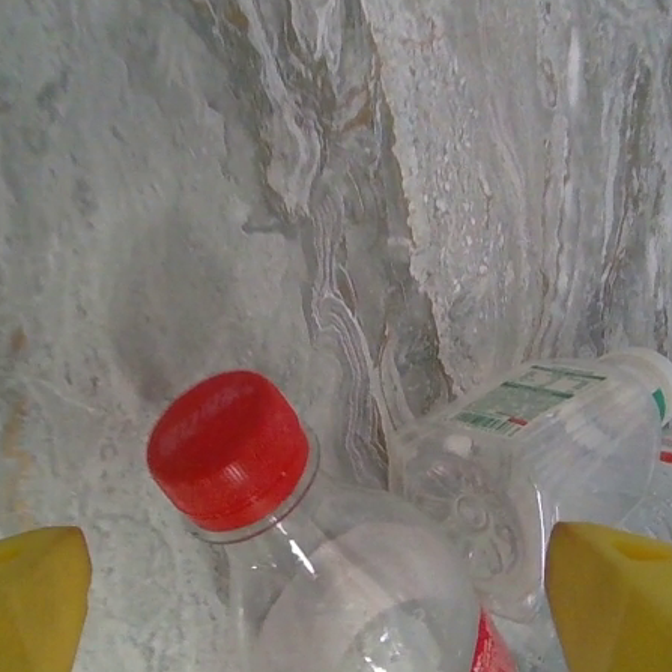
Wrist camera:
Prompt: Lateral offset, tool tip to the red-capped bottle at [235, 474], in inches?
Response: Left 0.5 inches

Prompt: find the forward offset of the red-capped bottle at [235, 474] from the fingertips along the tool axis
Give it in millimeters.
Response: 14 millimeters

